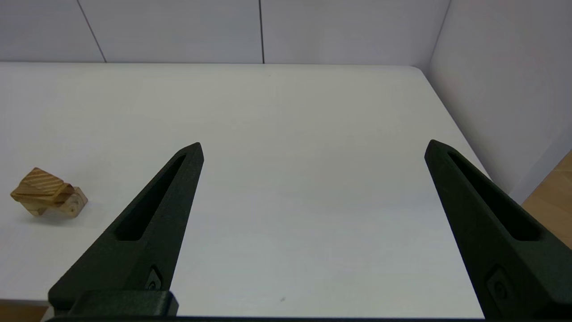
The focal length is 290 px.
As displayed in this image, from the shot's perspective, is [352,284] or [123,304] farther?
[352,284]

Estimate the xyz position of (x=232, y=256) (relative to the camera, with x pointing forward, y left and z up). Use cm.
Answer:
(33.2, 6.2, -10.7)

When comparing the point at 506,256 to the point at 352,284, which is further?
the point at 352,284

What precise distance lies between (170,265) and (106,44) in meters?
0.796

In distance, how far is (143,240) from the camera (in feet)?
0.251

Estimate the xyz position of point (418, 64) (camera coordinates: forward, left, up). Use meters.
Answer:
(0.692, -0.318, 0.239)

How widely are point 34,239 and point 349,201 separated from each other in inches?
15.69

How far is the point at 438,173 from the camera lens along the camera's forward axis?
0.367 feet

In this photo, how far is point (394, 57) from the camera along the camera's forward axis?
68.1 cm

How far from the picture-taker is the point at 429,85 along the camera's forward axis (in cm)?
62.5

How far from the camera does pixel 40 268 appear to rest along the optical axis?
0.324 m

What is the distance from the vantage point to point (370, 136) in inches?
19.46

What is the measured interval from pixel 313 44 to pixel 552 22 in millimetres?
423

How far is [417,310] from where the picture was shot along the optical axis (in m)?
0.284

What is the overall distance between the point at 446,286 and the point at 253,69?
1.919ft

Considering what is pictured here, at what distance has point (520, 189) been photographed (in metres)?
0.399

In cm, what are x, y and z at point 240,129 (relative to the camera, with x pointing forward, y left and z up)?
(51.3, 8.2, 6.0)

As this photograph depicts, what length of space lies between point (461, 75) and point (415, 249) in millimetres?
391

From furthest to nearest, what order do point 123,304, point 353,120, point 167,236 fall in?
point 353,120 > point 167,236 > point 123,304

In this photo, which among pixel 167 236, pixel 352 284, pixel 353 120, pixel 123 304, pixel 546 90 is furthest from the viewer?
pixel 353 120

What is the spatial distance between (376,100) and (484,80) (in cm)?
18.2

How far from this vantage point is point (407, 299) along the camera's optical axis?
292 mm

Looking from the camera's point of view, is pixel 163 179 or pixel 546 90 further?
pixel 546 90
